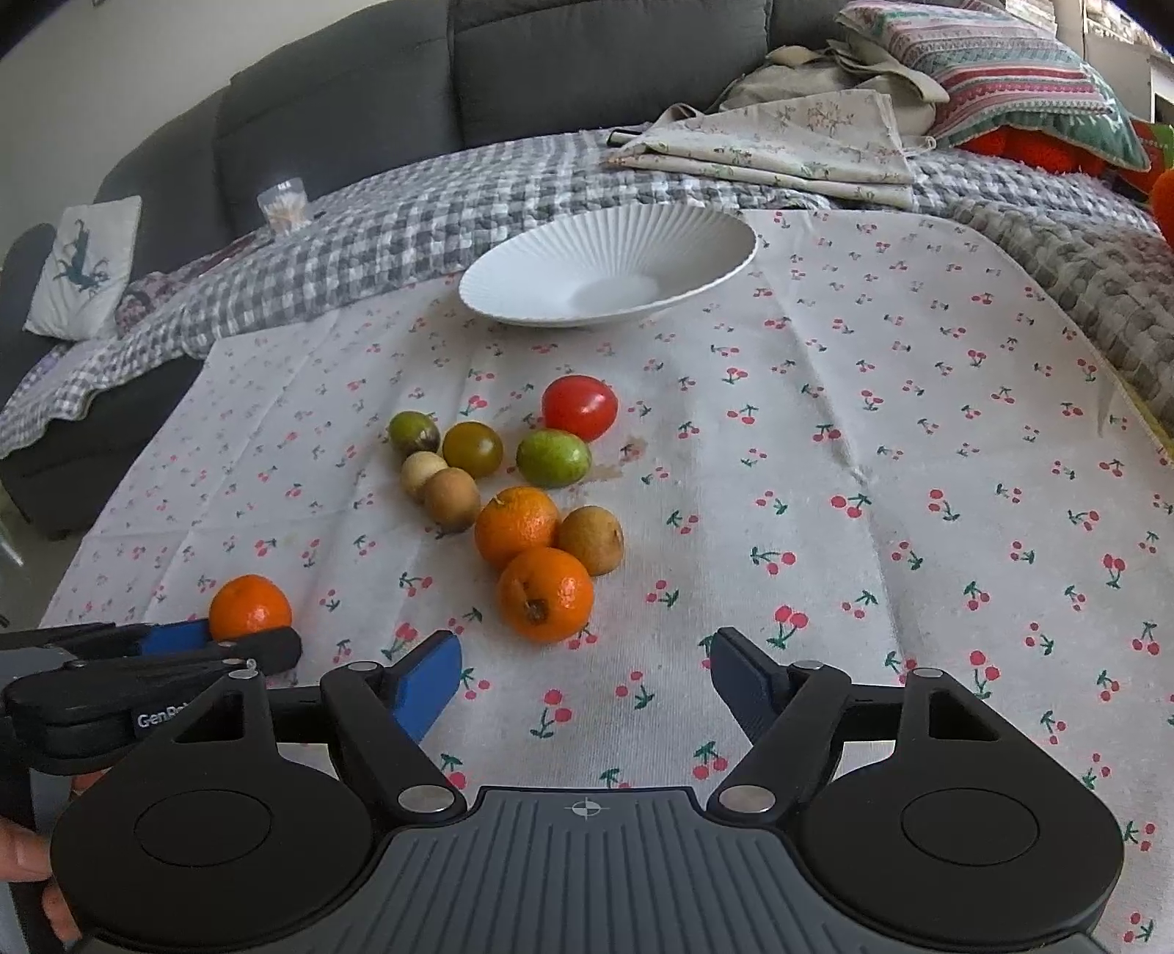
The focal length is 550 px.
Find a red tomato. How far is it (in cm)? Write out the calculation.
Position in the image: (580, 405)
Edge pixels: (543, 393), (614, 418)
Apparent size = sqrt((614 - 543)**2 + (418 - 393)**2) = 75 px
True size ~ 3.8 cm
Depth = focal length * true size / apparent size = 550 * 3.8 / 75 = 27.9 cm
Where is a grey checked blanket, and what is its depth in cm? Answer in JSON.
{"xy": [413, 223], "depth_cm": 48.5}
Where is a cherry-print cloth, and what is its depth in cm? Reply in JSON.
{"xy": [866, 455], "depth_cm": 23.0}
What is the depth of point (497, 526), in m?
0.215
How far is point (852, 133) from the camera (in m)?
0.450
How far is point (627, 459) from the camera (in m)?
0.263
